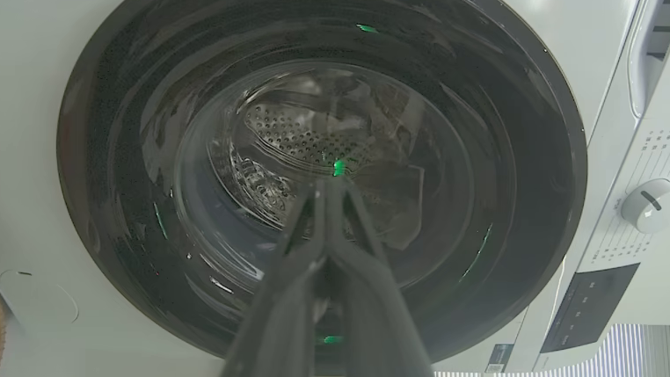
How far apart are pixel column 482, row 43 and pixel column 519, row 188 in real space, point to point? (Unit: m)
That's roughly 0.146 metres.
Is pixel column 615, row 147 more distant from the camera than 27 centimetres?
Yes.
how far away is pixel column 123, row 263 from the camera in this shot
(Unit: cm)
Looks like 47.1 centimetres.
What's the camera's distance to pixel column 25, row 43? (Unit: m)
About 0.384 metres.
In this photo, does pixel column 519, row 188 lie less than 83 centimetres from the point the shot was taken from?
Yes.
